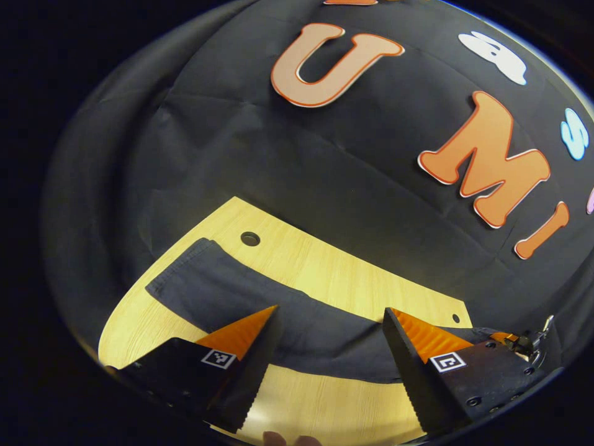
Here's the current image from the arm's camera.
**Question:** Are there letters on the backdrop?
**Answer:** Yes, there are letters on the backdrop.

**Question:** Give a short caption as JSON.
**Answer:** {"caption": "Gripper over a dark cloth on a wooden table"}

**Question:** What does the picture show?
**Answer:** A two-fingered gripper with orange inner pads reaches toward a dark folded cloth on a light wooden table, in front of a black backdrop with orange and white letters.

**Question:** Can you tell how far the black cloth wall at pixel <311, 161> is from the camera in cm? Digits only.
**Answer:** 54.2

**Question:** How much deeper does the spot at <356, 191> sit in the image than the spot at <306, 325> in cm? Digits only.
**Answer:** 14.5

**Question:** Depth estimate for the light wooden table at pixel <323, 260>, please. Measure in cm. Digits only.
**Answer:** 63.6

